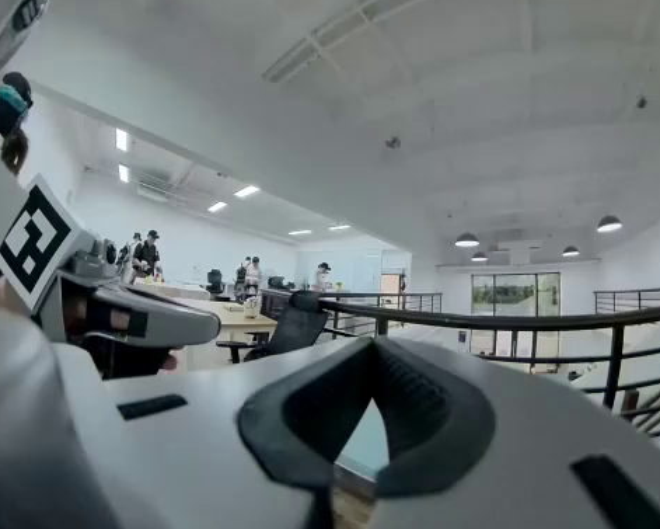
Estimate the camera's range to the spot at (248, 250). 779 centimetres
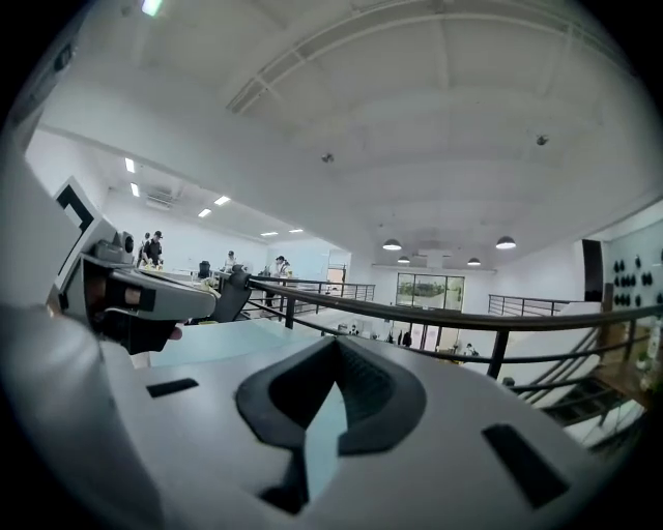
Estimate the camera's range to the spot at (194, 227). 529 centimetres
